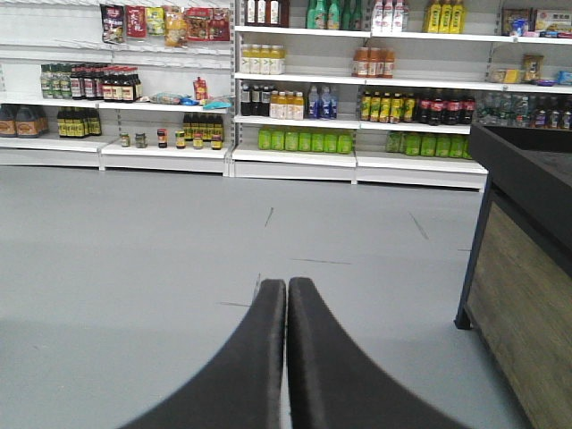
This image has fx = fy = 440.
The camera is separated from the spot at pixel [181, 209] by 101.7in.
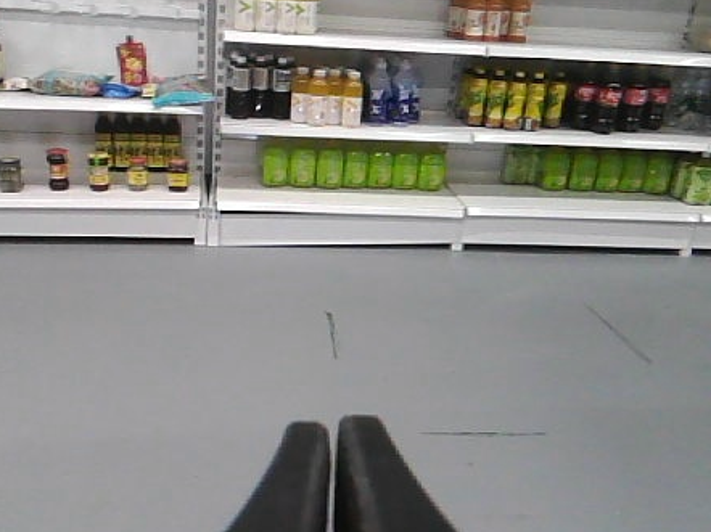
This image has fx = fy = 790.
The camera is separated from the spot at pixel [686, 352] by 88.9in.
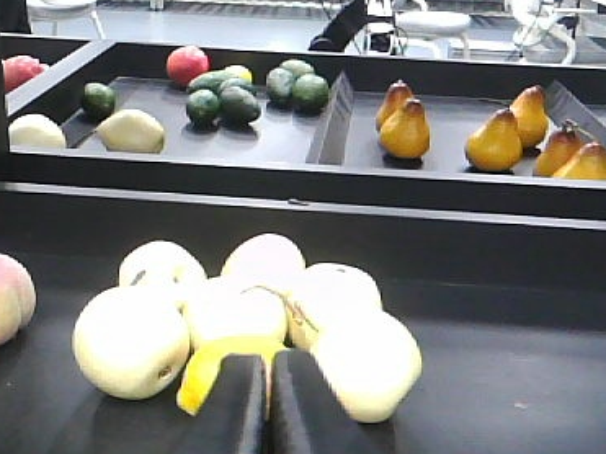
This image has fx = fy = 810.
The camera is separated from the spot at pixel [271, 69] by 61.0in.
